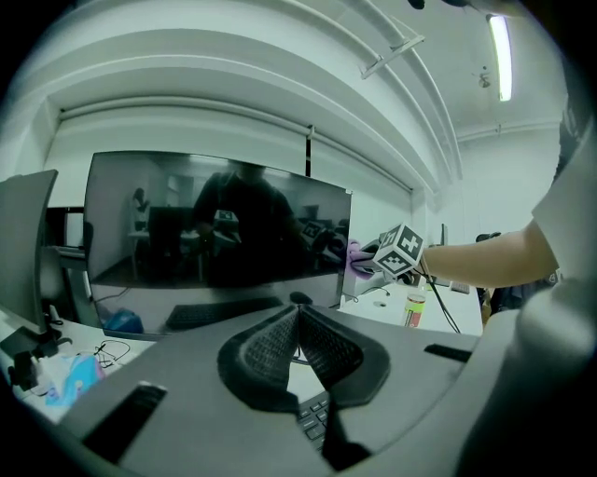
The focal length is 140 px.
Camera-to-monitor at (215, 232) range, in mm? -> 236 mm
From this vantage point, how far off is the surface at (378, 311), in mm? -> 556 mm
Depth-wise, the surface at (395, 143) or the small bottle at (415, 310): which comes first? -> the small bottle at (415, 310)
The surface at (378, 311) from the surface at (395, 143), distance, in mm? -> 1494 mm
